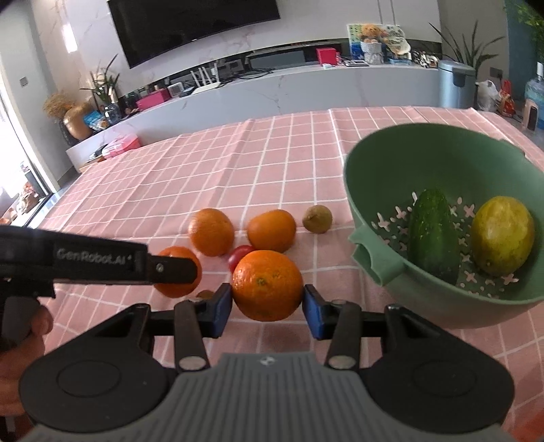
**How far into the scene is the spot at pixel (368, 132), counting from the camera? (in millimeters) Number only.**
370

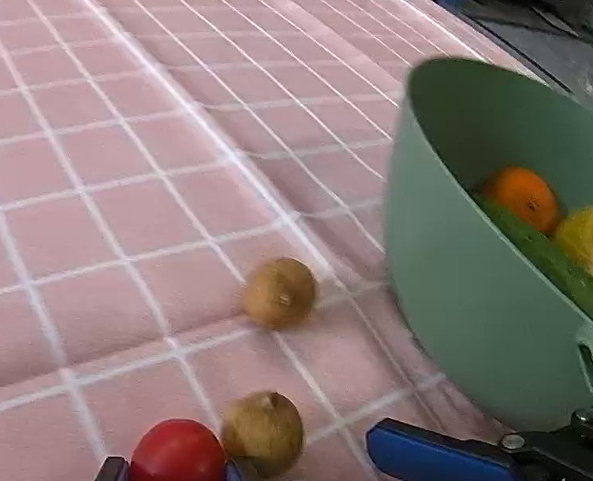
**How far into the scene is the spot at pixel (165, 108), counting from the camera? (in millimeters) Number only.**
305

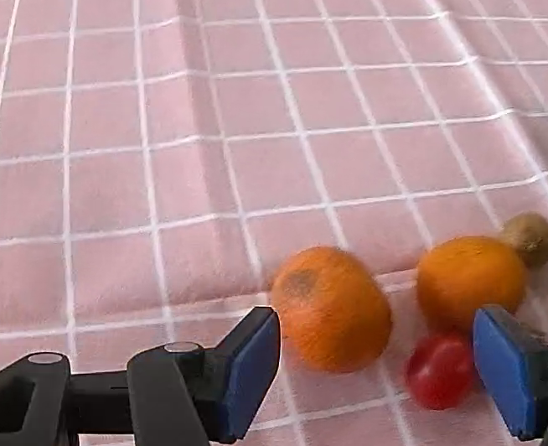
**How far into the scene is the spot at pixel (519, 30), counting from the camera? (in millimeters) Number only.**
384

